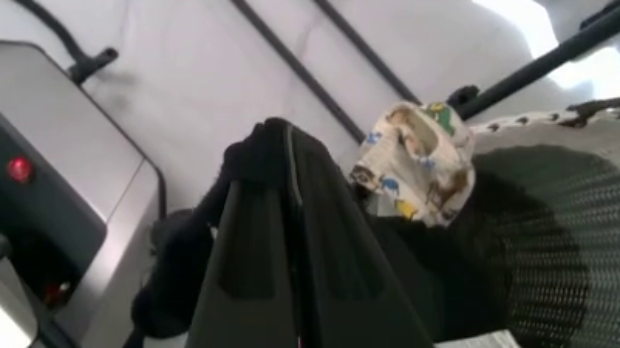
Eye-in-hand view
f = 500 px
Between the point at (187, 138) and the point at (71, 177), what's closest to the camera?
The point at (71, 177)
Tell me how far into the scene the point at (82, 286) sits, measured from the camera.
54.1 cm
What's the depth to the point at (31, 217)?
54.5 cm
camera to the point at (25, 31) distance pls
81.8 cm
What depth does the camera see the point at (424, 209) at?
47.5 cm
What's the depth to the point at (483, 22)?
110.9 cm
